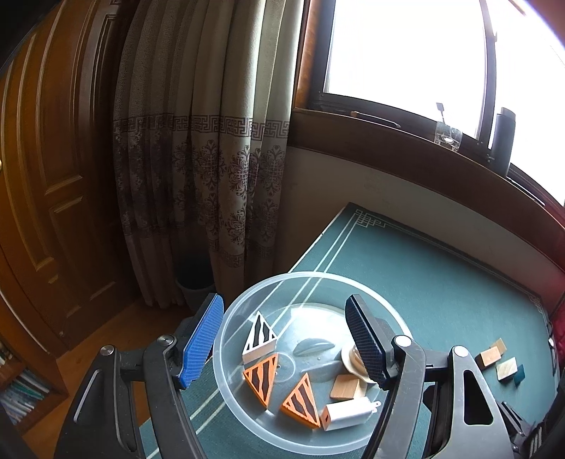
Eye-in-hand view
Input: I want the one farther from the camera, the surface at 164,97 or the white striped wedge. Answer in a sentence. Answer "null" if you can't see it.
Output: The surface at 164,97 is farther.
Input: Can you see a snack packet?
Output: No
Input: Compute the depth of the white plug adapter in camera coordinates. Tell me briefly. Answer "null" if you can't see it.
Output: Estimated at 14.4 centimeters.
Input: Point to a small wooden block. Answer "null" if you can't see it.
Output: 348,386
